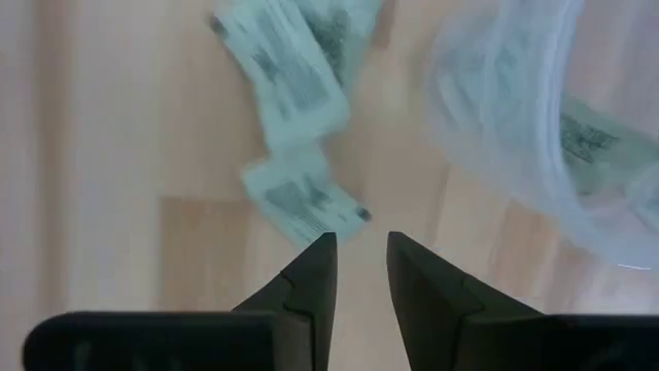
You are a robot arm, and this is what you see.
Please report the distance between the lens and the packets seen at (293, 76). 5 inches
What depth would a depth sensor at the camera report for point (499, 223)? 7 inches
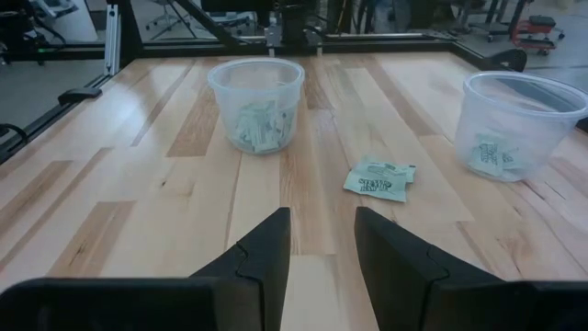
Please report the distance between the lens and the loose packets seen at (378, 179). 12 inches
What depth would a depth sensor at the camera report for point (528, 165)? 12 inches
